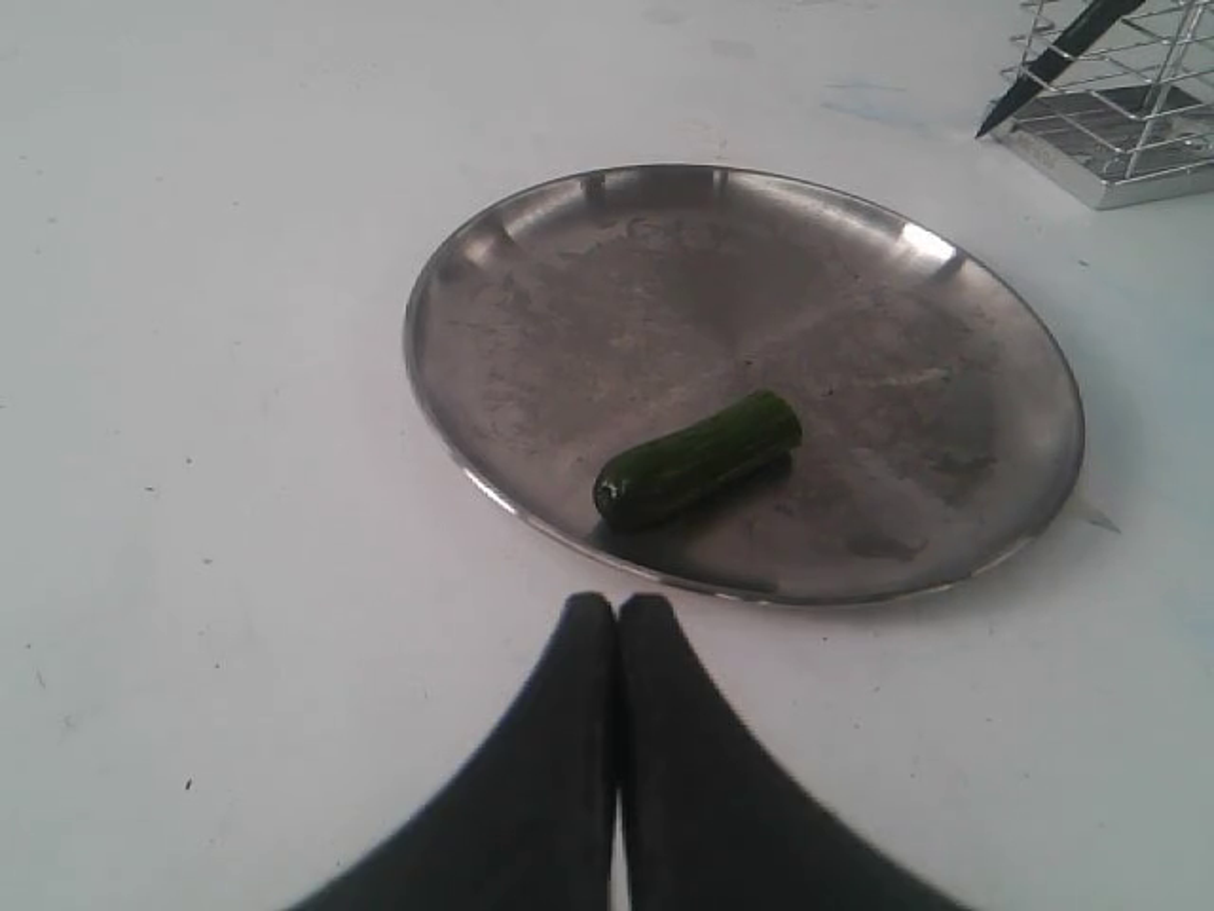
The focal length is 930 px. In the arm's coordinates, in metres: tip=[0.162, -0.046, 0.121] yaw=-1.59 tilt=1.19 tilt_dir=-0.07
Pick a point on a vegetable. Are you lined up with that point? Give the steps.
Vegetable: at (695, 460)
Where the gripper would land if lowered straight down: below the picture
Error right in the picture ≈ 0.043 m
Error up in the picture ≈ 0.155 m
Picture right, in the arm's axes = (cos(yaw), sin(yaw)) = (cos(-1.59), sin(-1.59)) = (-0.019, -1.000)
Picture up, in the arm's axes = (-sin(yaw), cos(yaw)) = (1.000, -0.019)
Move = error right * picture right + error up * picture up = 0.043 * (-0.019, -1.000) + 0.155 * (1.000, -0.019) = (0.154, -0.046) m
New position = tip + move = (0.162, -0.046) + (0.154, -0.046) = (0.316, -0.092) m
Length of the move = sqrt(0.154^2 + (-0.046)^2) = 0.161 m
Lined up (within 0.02 m)? 0.161 >= 0.02, so no
